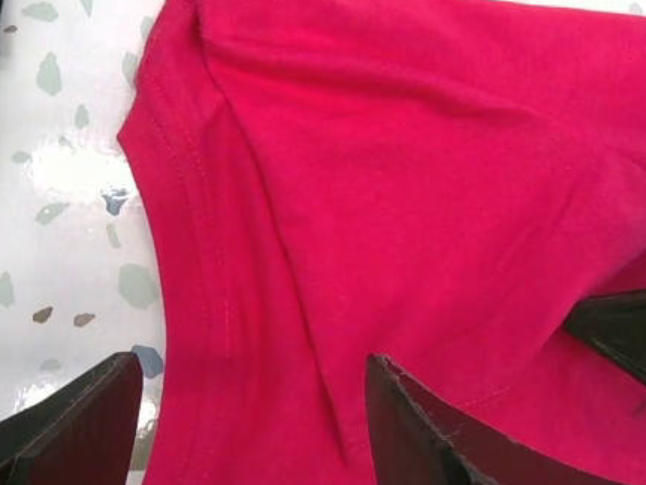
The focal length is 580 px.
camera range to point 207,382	228 mm.
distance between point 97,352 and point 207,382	48 mm.
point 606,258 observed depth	250 mm.
